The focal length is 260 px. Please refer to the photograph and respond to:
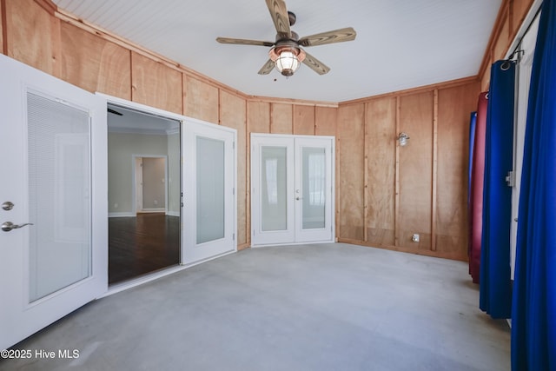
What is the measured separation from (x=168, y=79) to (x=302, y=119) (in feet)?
8.63

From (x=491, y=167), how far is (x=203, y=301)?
3.05 m

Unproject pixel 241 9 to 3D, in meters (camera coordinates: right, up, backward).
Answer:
(-0.35, 1.67, -2.44)

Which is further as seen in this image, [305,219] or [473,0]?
[305,219]

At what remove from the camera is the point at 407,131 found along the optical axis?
4684 mm

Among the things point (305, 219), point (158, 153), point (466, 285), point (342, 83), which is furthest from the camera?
point (158, 153)

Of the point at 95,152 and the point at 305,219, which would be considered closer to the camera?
the point at 95,152

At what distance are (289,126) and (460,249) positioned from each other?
3696mm

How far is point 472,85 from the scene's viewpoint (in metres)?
4.07

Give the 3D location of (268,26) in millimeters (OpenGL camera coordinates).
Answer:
(-96, 1669, -2699)

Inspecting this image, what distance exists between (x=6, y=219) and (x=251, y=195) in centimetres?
346

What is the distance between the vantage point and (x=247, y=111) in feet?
16.3

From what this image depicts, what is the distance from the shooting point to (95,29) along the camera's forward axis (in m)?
2.76

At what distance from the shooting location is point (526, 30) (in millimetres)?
1949

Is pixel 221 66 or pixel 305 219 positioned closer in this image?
pixel 221 66

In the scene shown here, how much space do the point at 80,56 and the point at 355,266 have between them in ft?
14.1

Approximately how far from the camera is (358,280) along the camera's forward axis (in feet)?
11.0

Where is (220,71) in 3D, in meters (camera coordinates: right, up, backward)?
(-0.87, 1.72, -3.88)

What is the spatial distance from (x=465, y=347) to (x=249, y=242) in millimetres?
3624

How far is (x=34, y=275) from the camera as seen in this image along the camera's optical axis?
212 cm

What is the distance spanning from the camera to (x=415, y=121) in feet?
15.1

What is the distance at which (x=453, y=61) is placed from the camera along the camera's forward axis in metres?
3.51

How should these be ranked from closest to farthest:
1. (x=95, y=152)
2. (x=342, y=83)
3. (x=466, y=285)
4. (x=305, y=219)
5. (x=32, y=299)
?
1. (x=32, y=299)
2. (x=95, y=152)
3. (x=466, y=285)
4. (x=342, y=83)
5. (x=305, y=219)
